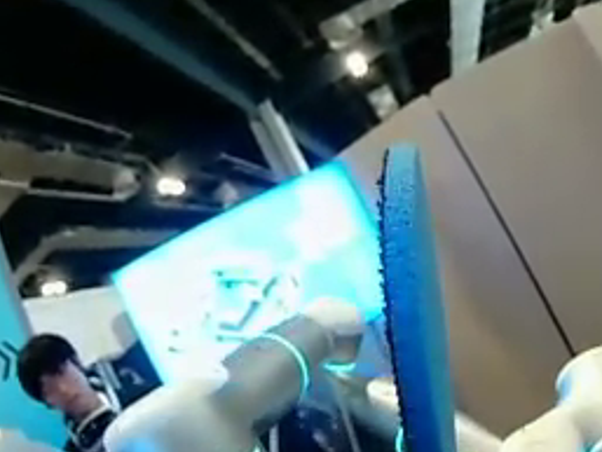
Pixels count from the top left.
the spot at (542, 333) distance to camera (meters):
1.77
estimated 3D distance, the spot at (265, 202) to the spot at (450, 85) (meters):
0.88
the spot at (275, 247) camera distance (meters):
1.93
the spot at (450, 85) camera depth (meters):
1.90
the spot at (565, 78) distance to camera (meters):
1.67
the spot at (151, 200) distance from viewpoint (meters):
6.17
